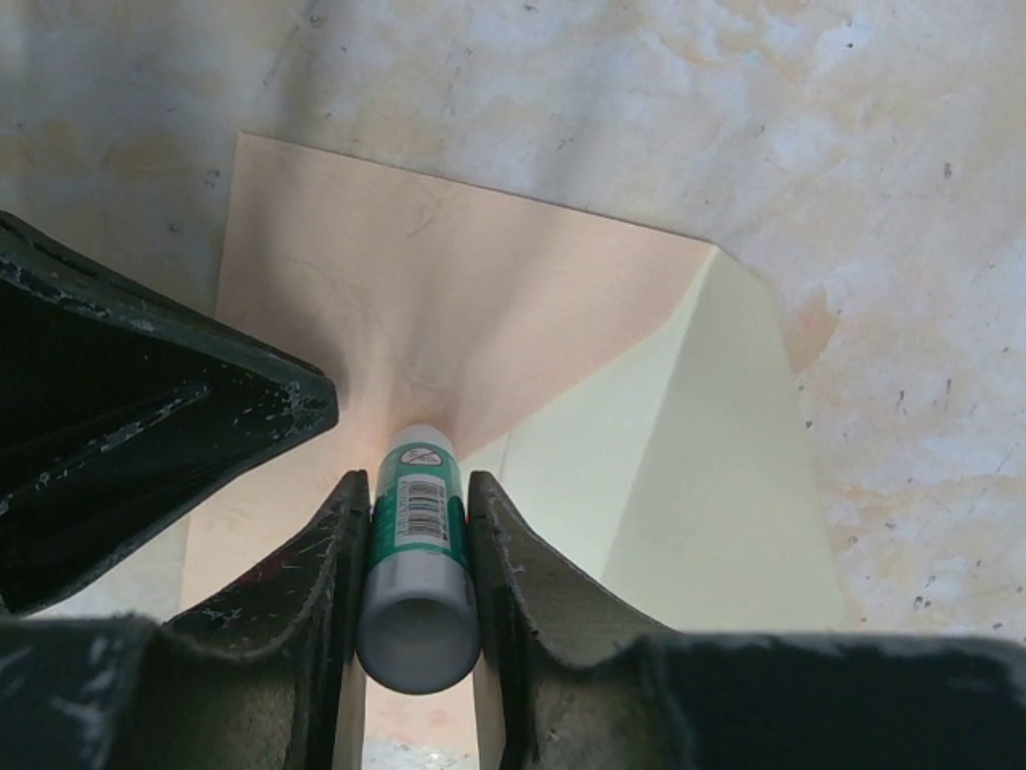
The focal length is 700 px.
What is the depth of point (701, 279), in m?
0.164
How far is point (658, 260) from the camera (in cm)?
16.3
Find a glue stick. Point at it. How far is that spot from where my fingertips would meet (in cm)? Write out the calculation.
Where the fingertips would meet: pixel (424, 485), depth ≈ 14.9 cm
Glue stick: pixel (416, 626), depth ≈ 8.6 cm
Forward = object depth − fingertip depth = 8.6 − 14.9 = -6.3 cm
Right of the fingertips ≈ 0.1 cm
Down from the fingertips ≈ 0.9 cm
Total distance = √(forward² + right² + down²) = √((-6.3)² + 0.1² + 0.9²) = 6.4 cm
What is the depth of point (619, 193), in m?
0.159
